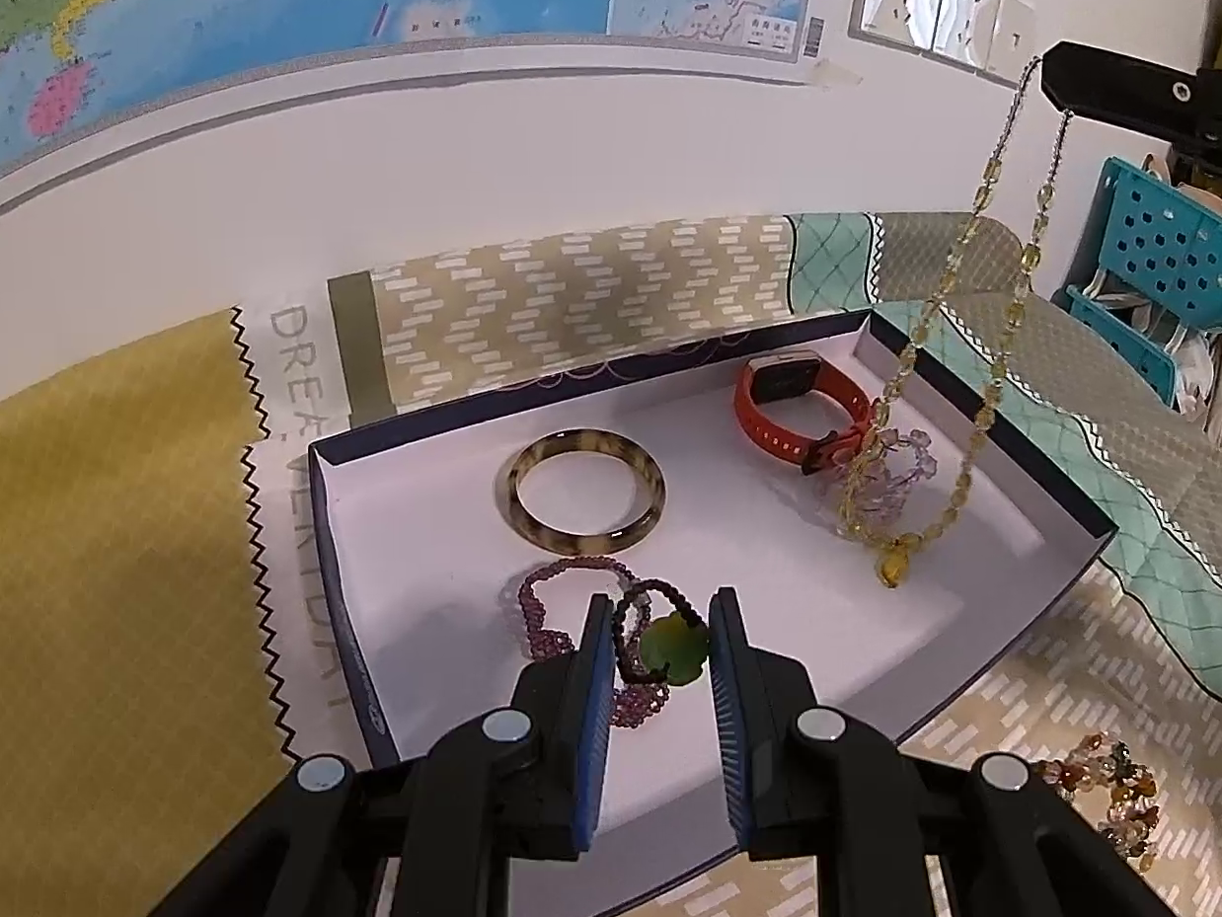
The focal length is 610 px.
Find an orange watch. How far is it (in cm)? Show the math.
Location: (795, 374)
Edge pixels: (743, 370), (857, 448)
Apparent span = √((857 − 743)² + (448 − 370)²) = 138 px
Physical span ≈ 6.5 cm
Distance = focal length × physical span / apparent span = 610 × 6.5 / 138 = 28.7 cm
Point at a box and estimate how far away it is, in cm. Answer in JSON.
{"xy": [421, 562], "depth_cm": 20.6}
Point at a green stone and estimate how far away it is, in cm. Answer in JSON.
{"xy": [674, 646], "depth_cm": 12.8}
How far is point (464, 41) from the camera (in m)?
0.227
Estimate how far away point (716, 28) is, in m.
0.282
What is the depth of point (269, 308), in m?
0.246
